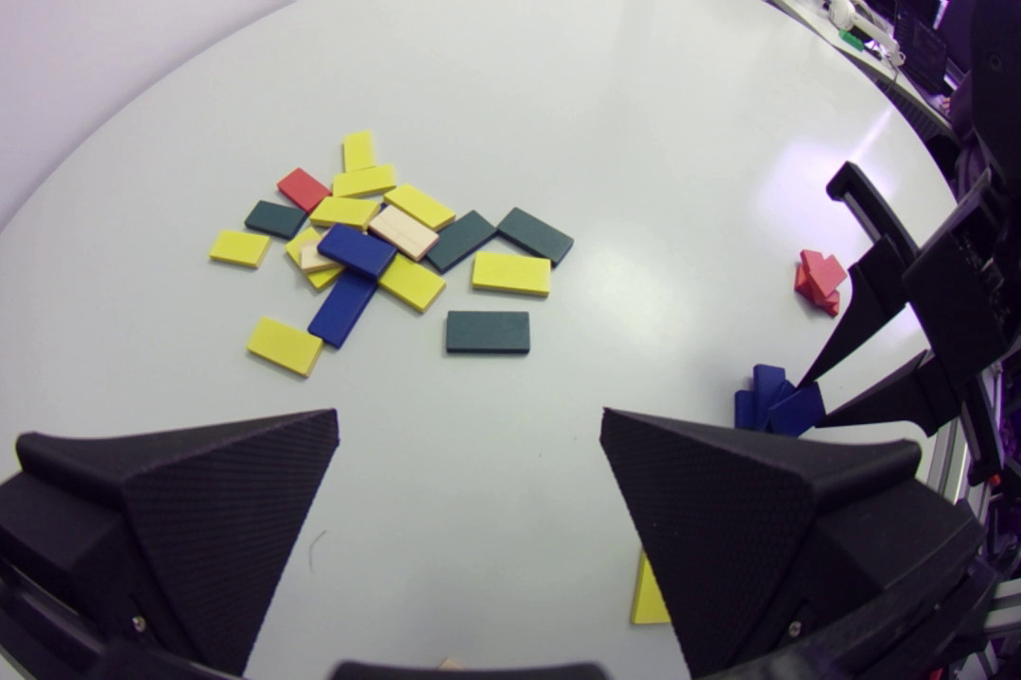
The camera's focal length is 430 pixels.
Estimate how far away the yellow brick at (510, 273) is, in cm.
23.5
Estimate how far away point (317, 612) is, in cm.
15.6
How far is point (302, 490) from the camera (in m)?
0.088
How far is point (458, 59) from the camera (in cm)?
34.4
